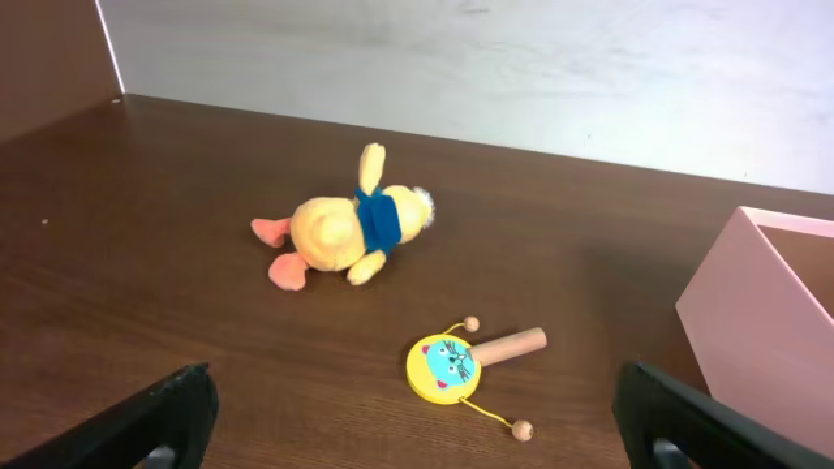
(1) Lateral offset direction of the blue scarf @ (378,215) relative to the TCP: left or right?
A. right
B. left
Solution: B
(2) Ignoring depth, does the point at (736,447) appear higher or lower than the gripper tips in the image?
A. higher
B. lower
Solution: B
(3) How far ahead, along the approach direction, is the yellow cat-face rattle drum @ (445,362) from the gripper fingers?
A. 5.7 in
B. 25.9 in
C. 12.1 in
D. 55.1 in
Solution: A
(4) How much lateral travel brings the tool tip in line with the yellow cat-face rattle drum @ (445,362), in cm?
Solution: 1.8 cm right
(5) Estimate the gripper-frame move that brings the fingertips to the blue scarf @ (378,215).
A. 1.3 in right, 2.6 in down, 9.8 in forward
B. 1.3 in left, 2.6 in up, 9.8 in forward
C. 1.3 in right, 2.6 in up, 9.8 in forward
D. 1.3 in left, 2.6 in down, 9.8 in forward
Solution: D
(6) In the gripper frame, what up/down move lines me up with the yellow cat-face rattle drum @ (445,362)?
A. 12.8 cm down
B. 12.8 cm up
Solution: A
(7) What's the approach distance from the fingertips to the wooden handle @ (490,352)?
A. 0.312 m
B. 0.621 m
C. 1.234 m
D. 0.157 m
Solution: D
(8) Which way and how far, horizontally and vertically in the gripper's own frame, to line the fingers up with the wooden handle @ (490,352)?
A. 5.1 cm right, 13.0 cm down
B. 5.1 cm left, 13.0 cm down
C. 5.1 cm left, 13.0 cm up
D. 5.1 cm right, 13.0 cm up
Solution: A
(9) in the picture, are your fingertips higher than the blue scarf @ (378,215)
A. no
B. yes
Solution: A
